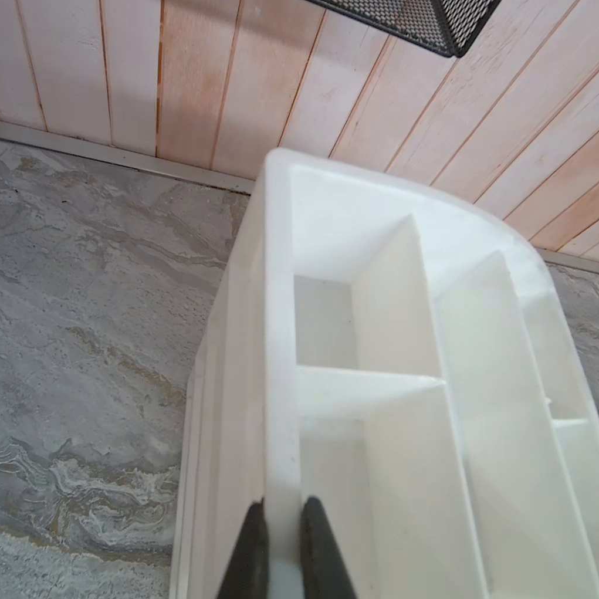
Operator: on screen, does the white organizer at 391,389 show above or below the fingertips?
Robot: The white organizer at 391,389 appears above the fingertips in the photo.
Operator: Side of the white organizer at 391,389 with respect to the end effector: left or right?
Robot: I'd say right.
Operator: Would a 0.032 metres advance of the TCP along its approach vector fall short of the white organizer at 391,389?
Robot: Yes
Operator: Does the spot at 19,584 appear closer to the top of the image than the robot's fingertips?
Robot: No.
